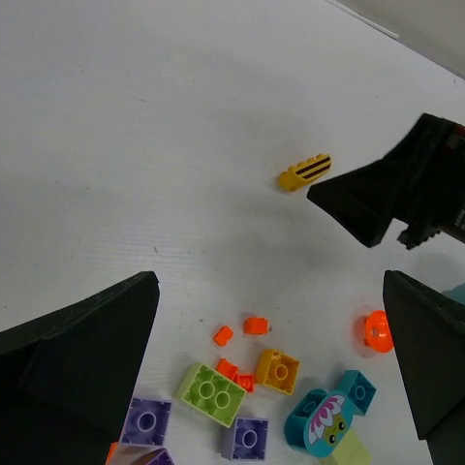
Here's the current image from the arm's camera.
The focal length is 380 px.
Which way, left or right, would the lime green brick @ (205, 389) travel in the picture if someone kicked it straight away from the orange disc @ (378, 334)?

left

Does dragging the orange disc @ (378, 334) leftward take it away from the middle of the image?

no

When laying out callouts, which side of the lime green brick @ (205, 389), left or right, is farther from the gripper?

left

